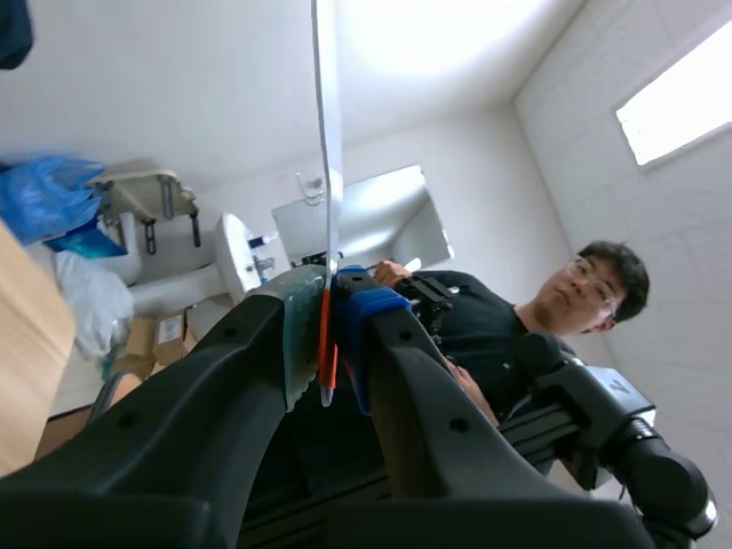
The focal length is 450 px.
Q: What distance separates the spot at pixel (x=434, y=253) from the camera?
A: It's about 2.62 m away.
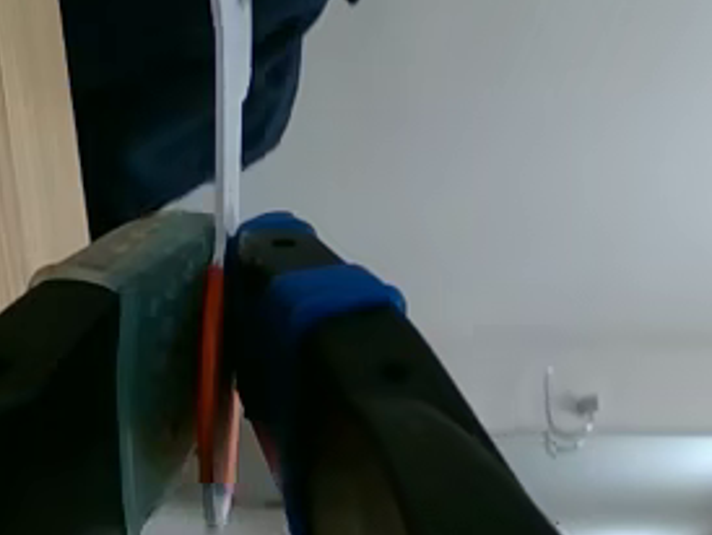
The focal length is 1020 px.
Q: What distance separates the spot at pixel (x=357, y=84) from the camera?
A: It's about 1.53 m away.
